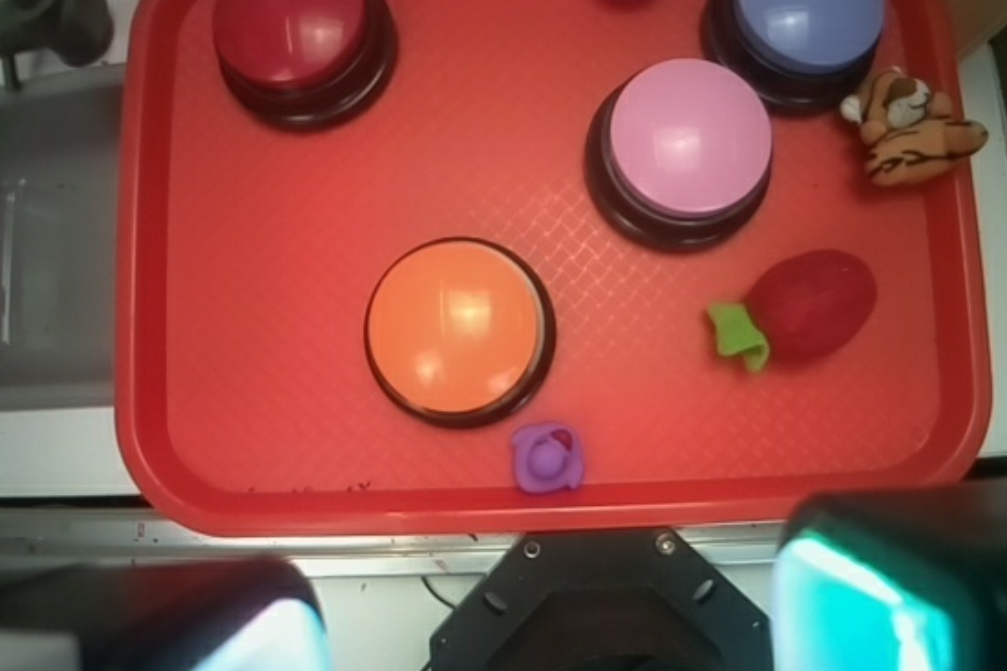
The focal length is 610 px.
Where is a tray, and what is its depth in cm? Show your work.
Pixel: (183, 478)
Edges: (119, 233), (976, 233)
Size in the image = 976 - 119 = 857 px
Actual size ≈ 40.8 cm
Depth = focal length · actual size / size in the image = 610 · 40.8 / 857 = 29.0 cm
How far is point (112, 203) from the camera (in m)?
0.287
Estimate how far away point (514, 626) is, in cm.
25.2
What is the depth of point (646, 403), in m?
0.286
